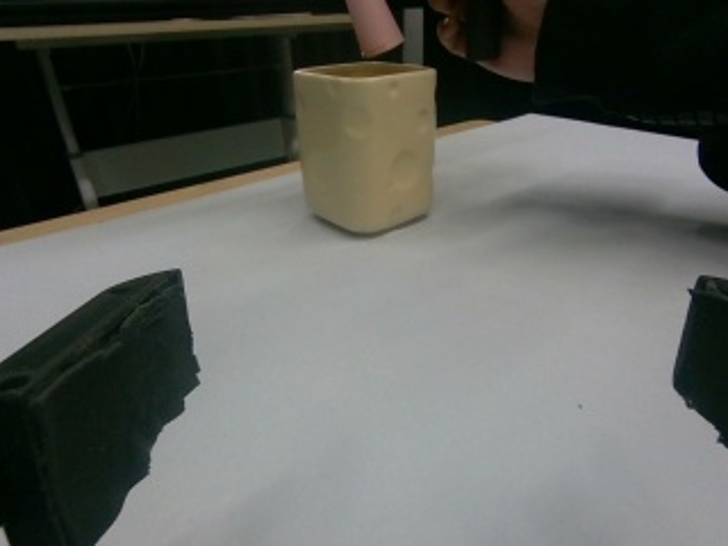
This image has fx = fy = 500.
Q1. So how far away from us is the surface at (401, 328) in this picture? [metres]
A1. 0.267 metres

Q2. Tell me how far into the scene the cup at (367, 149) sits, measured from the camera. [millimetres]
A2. 336 millimetres

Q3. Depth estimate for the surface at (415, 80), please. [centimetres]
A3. 33.4 centimetres

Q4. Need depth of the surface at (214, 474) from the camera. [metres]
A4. 0.189 metres

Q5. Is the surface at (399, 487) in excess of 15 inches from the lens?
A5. no

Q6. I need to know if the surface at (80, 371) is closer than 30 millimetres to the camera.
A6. no

